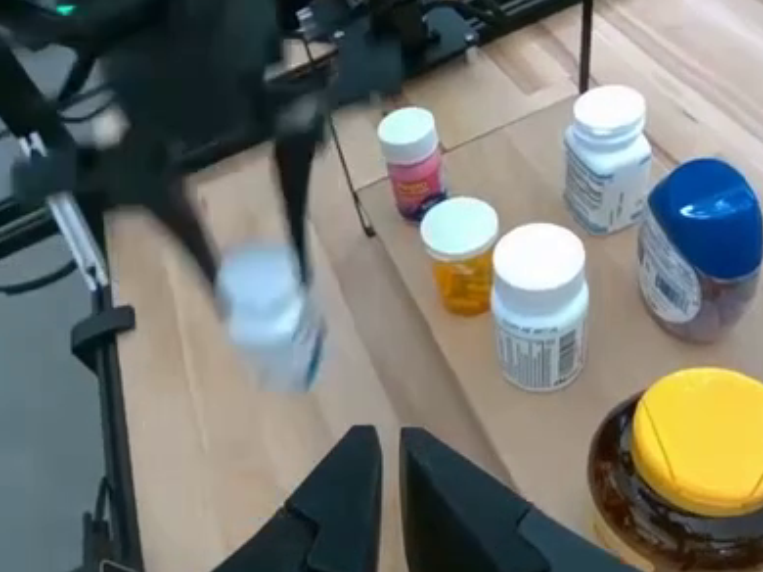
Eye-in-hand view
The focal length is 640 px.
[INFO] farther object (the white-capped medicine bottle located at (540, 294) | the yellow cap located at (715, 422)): the white-capped medicine bottle
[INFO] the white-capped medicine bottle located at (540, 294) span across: 4.6 cm
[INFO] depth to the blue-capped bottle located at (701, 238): 30.2 cm
